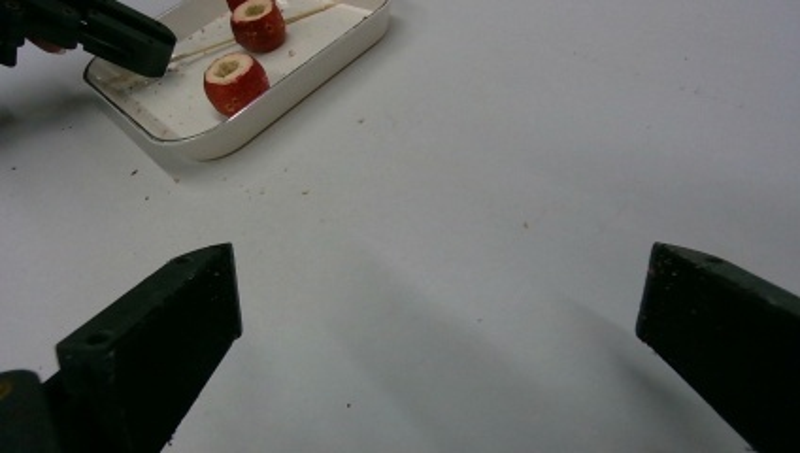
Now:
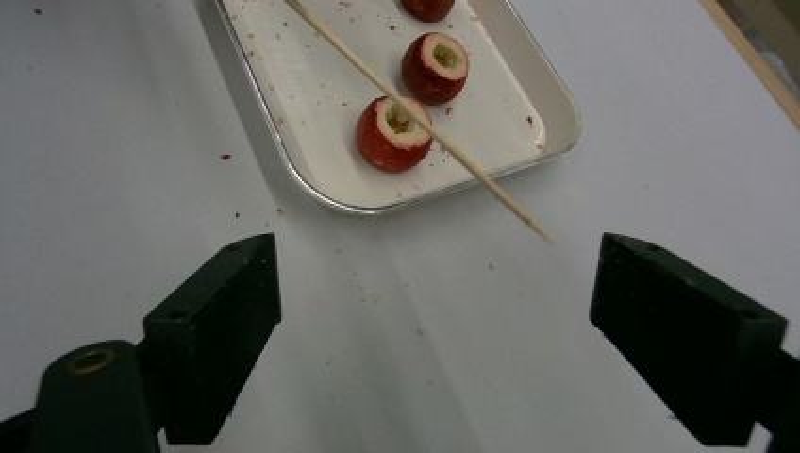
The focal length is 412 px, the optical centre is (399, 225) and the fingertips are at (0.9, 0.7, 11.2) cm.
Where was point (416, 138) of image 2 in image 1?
[240, 70]
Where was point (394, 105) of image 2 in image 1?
[221, 63]
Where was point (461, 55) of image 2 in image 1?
[266, 3]
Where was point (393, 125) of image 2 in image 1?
[222, 74]
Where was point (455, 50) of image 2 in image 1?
[262, 3]
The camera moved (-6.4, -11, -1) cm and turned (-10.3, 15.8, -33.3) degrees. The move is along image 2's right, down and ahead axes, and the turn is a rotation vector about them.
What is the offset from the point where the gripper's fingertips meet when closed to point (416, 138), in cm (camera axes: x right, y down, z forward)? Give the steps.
Same point in image 1: (240, 70)
Lens distortion: small
Corrected for the turn = (240, 70) rotated by (10.3, -15.8, 33.3) degrees = (242, -164)
Parallax in y = -164 - 138 = -302 px
Pixels from centre = -164 - 225 = -389 px
Depth = (focal length * move down - pixels from centre * move ahead) / parallax = (412 * (-11) - (-389) * (-1)) / (-302) = (-4532 - 389) / (-302) = -4921 / (-302) = 16.3 cm
Right of the camera = (x - centre x) * depth / focal length = (416 - 399) * 16.3 / 412 = 0.7 cm
Down from the camera = (y - centre y) * depth / focal length = (138 - 225) * 16.3 / 412 = -3.4 cm
Offset = (right, down, depth) - fingertips = (0.7, -3.4, 16.3) - (0.9, 0.7, 11.2) = (-0.2, -4.1, 5.1) cm
Between the fingers? no
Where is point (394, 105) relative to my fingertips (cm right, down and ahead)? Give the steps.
Same point in image 1: (221, 63)
Lens distortion: small
Corrected for the turn = (221, 63) rotated by (10.3, -15.8, 33.3) degrees = (225, -192)
Parallax in y = -192 - 105 = -297 px
Pixels from centre = -192 - 225 = -417 px
Depth = (focal length * move down - pixels from centre * move ahead) / parallax = (412 * (-11) - (-417) * (-1)) / (-297) = (-4532 - 417) / (-297) = -4949 / (-297) = 16.7 cm
Right of the camera = (x - centre x) * depth / focal length = (394 - 399) * 16.7 / 412 = -0.2 cm
Down from the camera = (y - centre y) * depth / focal length = (105 - 225) * 16.7 / 412 = -4.9 cm
Offset = (right, down, depth) - fingertips = (-0.2, -4.9, 16.7) - (0.9, 0.7, 11.2) = (-1.1, -5.6, 5.5) cm
Between the fingers? no
